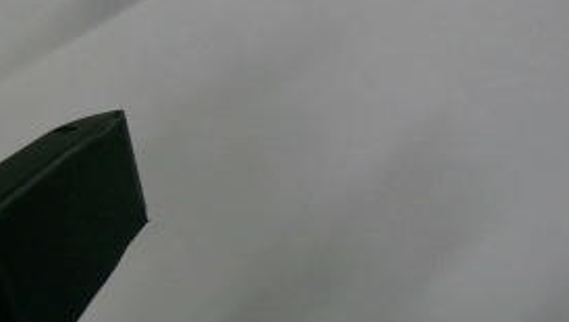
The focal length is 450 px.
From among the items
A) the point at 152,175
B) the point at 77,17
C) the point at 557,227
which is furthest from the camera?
the point at 77,17

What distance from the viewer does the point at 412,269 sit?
0.152 metres

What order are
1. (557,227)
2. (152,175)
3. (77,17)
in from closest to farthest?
(557,227) < (152,175) < (77,17)

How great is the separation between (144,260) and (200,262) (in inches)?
0.77

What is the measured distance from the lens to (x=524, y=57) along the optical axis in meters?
0.186

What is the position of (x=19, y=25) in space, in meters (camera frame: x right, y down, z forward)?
(-0.116, -0.060, 0.216)

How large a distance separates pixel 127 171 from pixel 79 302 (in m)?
0.025

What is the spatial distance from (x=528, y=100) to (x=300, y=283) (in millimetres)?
119

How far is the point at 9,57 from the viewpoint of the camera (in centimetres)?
20.8

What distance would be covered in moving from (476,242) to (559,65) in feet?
0.300

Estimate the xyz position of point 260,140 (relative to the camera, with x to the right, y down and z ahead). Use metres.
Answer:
(-0.009, -0.008, 0.180)

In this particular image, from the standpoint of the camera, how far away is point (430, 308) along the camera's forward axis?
0.146 metres

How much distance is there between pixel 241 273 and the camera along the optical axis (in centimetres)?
15.8

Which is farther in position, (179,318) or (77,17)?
(77,17)

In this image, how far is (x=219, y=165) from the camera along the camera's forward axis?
0.176m

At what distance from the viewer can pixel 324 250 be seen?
0.518 ft

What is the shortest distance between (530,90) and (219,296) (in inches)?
5.82

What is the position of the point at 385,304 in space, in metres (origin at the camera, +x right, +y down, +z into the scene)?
(0.034, 0.048, 0.148)

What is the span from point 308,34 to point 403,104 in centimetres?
5.4

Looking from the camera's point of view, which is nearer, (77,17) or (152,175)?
(152,175)

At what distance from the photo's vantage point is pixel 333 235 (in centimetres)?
16.0

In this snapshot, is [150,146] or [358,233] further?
[150,146]

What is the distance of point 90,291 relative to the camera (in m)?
0.077
